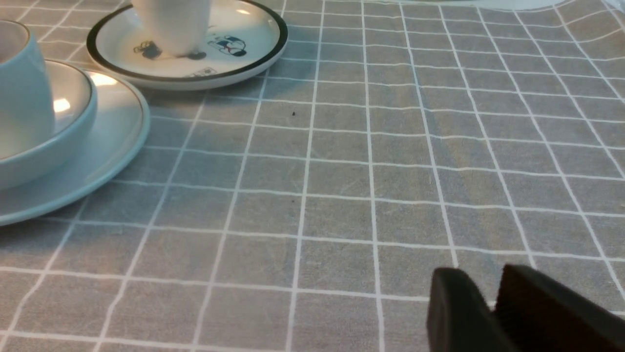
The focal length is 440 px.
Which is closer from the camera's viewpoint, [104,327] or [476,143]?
[104,327]

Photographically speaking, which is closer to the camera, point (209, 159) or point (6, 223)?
point (6, 223)

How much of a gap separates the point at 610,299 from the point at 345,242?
161 millimetres

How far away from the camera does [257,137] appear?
360 mm

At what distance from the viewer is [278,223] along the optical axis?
0.294 meters

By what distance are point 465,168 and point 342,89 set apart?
14.1cm

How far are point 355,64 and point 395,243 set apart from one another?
0.765 feet

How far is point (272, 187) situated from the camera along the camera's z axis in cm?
31.9

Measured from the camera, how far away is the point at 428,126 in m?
0.382

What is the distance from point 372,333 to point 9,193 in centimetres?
23.7

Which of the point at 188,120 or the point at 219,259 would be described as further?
the point at 188,120

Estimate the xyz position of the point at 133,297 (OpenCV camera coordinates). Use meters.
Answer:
(-0.106, 0.064, 0.250)

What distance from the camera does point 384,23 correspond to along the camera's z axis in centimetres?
52.7

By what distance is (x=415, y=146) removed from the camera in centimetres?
36.1

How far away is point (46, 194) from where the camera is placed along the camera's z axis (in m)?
0.280

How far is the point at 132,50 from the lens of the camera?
0.439 meters

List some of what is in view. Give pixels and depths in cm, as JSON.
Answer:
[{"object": "bowl", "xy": [59, 141], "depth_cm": 26.9}, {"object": "cup", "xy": [22, 82], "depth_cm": 26.3}, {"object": "plate", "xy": [112, 141], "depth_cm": 32.7}]

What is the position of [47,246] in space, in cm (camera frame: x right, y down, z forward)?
(-16.8, 3.8, 27.3)
